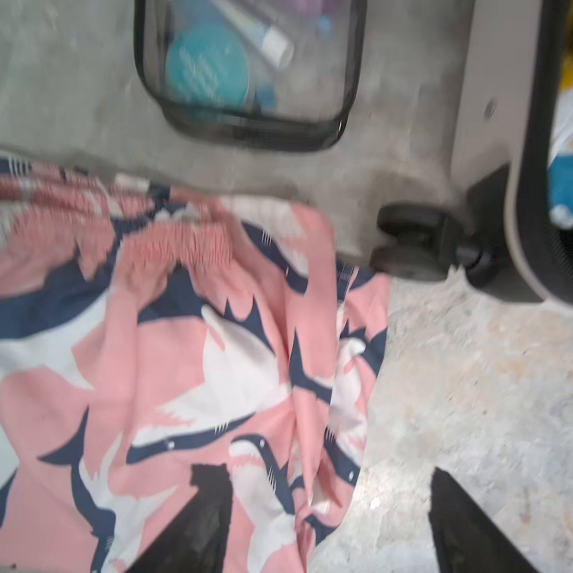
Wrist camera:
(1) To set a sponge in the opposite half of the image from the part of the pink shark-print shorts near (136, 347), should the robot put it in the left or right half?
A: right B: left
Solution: A
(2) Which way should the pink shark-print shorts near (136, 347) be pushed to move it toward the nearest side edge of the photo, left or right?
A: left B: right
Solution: A
